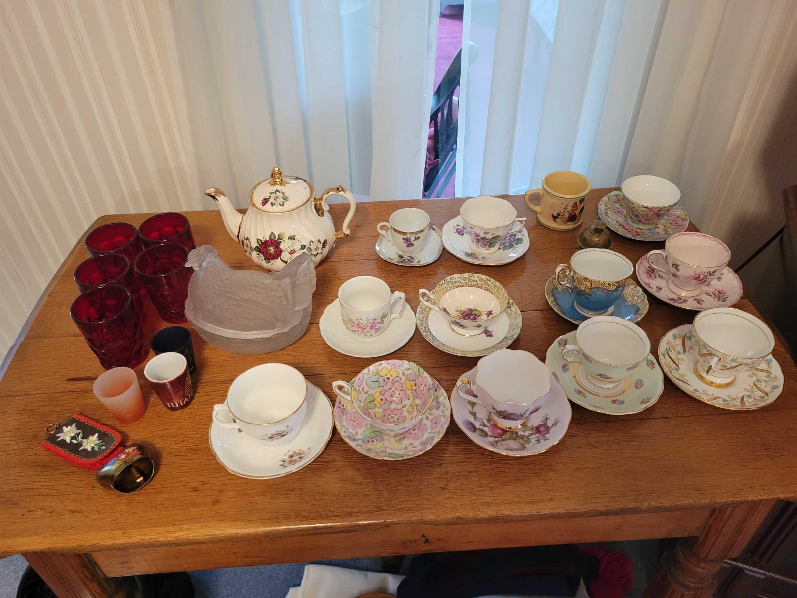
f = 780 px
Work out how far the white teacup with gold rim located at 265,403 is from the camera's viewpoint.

94.9 centimetres

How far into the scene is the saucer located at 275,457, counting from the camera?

90.8 centimetres

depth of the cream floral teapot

108.5 centimetres

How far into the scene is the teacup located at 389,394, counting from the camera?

95.0 centimetres

